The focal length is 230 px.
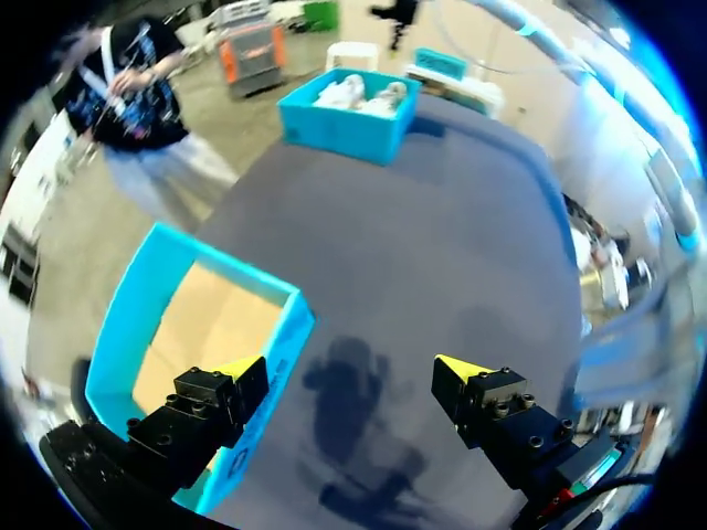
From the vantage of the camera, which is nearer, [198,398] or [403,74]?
[198,398]

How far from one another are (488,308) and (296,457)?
0.44 m

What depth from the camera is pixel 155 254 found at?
0.981 ft

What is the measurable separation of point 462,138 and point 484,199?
0.30 m

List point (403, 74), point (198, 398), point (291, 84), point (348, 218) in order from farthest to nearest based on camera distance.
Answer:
point (291, 84) > point (403, 74) > point (348, 218) > point (198, 398)

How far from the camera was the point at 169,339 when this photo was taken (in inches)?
13.19

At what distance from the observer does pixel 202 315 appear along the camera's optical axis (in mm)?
363

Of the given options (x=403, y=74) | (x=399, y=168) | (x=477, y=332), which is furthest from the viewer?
(x=403, y=74)

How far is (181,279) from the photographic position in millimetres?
387

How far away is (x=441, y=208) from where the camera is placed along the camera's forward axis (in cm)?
49.2

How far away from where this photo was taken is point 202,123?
207.2cm

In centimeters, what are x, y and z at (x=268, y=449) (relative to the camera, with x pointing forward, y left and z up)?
(28.0, 13.4, -29.2)

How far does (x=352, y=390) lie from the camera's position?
33.3cm

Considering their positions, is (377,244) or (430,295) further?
(377,244)

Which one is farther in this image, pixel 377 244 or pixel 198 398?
pixel 377 244

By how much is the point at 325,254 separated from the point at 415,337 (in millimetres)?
220

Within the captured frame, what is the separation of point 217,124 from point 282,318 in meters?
2.94

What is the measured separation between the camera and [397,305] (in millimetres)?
395

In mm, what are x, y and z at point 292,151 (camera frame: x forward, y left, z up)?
(563, 161, 323)

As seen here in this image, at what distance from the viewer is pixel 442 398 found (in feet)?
0.31

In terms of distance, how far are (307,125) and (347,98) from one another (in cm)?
18.6

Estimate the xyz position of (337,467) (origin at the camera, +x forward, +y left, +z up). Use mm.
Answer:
(274, 22, -315)

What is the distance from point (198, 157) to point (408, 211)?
0.82 meters
